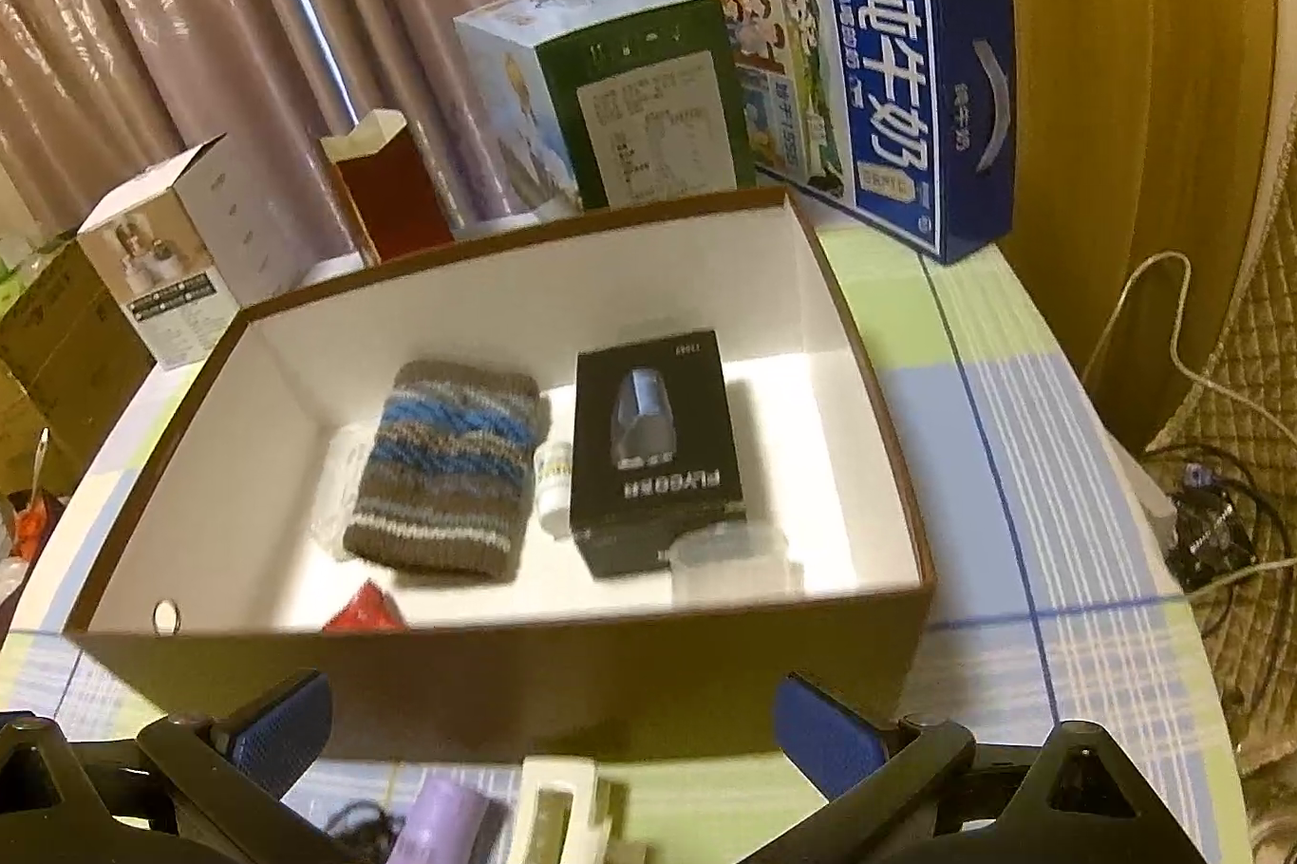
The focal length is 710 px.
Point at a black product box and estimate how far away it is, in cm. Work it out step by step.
Pixel: (652, 444)
Edges: (572, 467), (733, 440)
Size in pixels = sqrt((733 - 572)^2 + (467 - 440)^2) = 163 px
Real size ≈ 7.7 cm
Depth = focal length * real size / size in pixels = 710 * 7.7 / 163 = 33.5 cm
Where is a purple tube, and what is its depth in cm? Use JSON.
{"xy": [437, 838], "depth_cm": 25.7}
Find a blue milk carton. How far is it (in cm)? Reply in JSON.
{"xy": [874, 54], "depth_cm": 35.9}
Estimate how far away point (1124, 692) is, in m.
0.225
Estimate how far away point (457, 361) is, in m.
0.428
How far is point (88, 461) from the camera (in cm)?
107.6
